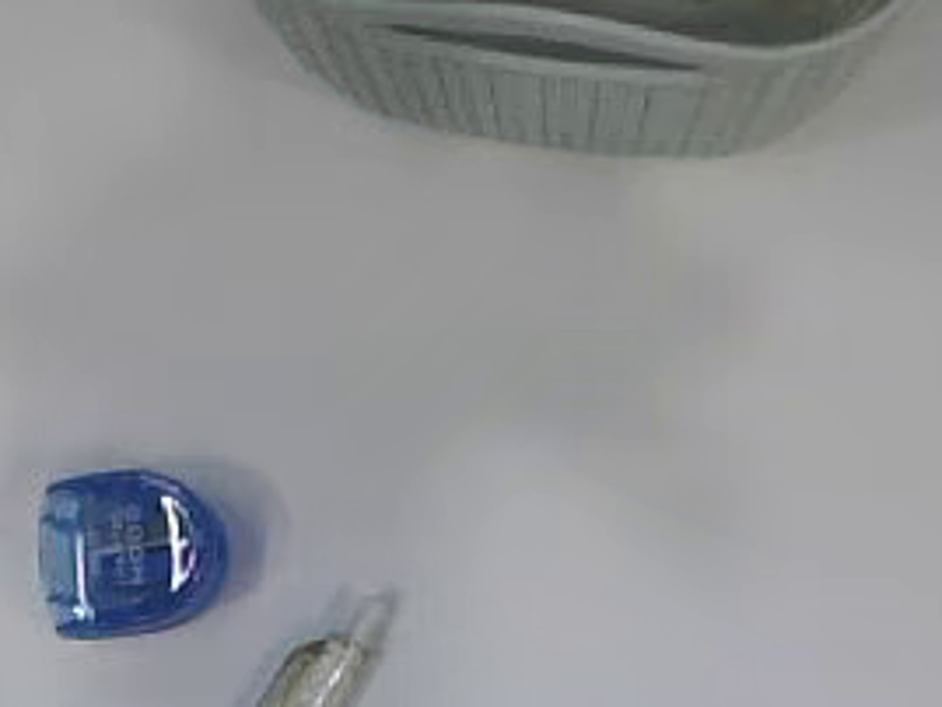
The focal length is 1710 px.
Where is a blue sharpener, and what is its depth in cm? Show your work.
Position in the image: (127, 540)
Opposite edges: (38, 561), (227, 542)
Size in the image = √((227 − 38)² + (561 − 542)²) = 190 px
Physical size ≈ 4.1 cm
Distance = focal length × physical size ÷ size in the image = 1710 × 4.1 ÷ 190 = 36.9 cm
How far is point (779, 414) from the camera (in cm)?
40.6
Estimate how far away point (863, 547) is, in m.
0.401
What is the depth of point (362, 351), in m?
0.407
